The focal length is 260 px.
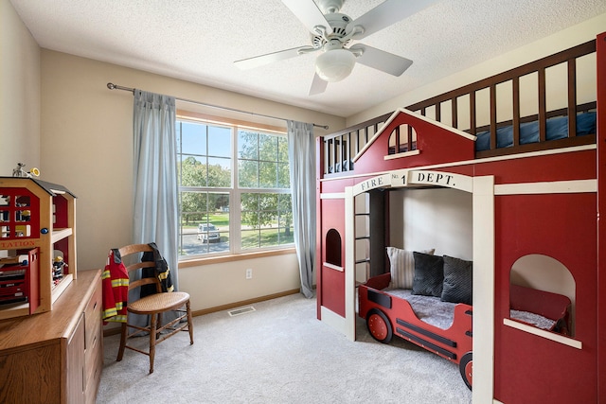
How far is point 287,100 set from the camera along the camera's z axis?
11.6ft

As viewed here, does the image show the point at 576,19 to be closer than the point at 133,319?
Yes

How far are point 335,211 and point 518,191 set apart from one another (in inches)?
60.3

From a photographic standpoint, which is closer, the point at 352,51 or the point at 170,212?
the point at 352,51

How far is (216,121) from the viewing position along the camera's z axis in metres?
3.11

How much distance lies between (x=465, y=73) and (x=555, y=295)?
221 cm

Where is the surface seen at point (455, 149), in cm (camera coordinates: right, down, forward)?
(103, -36, 175)

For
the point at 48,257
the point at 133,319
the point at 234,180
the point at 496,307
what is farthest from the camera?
the point at 234,180

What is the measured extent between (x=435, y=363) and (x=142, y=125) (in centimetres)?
340

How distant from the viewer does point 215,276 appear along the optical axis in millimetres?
3100

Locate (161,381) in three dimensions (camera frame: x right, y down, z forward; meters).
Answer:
(-1.03, 1.30, 1.89)

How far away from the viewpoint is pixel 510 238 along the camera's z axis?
1.49 metres

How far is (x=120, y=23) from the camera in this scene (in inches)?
77.8

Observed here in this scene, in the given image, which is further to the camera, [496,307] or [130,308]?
[130,308]

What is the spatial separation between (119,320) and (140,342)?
530mm

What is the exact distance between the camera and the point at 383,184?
2186 mm

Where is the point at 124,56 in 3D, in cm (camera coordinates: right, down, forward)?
(-166, -136, 242)

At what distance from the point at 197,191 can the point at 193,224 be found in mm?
395

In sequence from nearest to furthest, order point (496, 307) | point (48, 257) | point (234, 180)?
1. point (48, 257)
2. point (496, 307)
3. point (234, 180)

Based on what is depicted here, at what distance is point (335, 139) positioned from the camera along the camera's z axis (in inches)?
112

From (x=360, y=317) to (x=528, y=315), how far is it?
1.41 m

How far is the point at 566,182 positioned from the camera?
1.30 meters

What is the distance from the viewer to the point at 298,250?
11.7 ft
